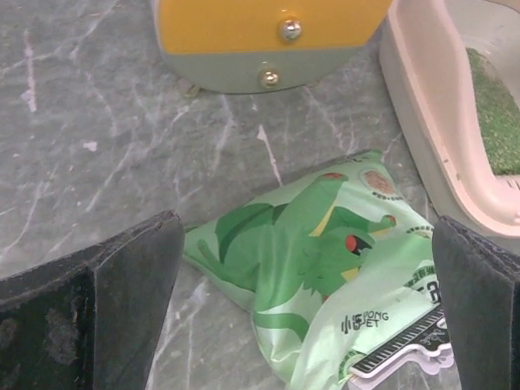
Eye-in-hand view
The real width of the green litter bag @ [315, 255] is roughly 174 millimetres.
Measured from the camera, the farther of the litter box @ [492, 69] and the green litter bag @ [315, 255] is the litter box.
